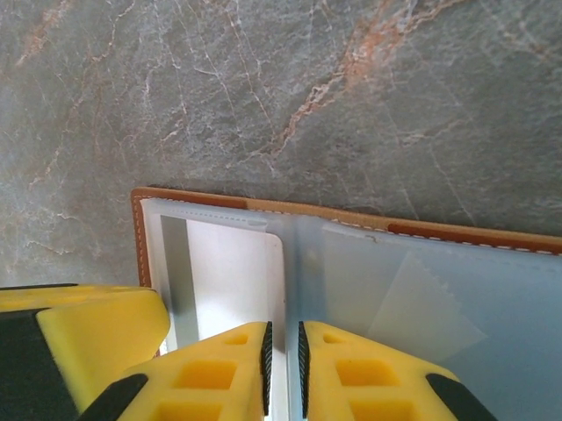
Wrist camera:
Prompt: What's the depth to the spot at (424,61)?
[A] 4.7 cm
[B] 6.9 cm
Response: B

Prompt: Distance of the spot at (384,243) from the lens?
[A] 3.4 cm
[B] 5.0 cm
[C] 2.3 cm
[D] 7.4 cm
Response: D

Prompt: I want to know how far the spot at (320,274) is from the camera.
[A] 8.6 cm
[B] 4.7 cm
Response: A

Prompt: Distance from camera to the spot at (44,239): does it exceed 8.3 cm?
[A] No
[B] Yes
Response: B

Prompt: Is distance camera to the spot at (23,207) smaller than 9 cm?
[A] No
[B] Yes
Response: A

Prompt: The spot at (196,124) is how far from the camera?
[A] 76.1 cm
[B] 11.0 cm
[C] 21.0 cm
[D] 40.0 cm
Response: B

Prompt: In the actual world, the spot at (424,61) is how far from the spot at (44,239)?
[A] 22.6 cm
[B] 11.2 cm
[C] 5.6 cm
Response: A

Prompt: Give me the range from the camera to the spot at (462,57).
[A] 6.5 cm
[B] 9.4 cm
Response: A

